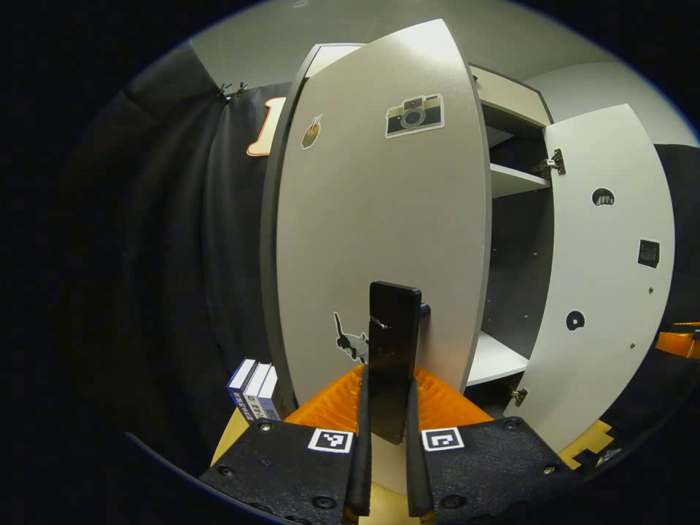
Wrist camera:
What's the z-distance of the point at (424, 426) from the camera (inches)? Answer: It's roughly 2.6 in from the lens.
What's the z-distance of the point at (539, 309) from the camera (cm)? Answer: The camera is 35.6 cm from the point at (539, 309).
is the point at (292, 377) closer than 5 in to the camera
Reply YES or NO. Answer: NO.
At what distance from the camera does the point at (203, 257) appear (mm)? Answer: The camera is 689 mm from the point at (203, 257).
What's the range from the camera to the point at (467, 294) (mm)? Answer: I'd estimate 107 mm.
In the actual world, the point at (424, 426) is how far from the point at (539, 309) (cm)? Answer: 46.3 cm
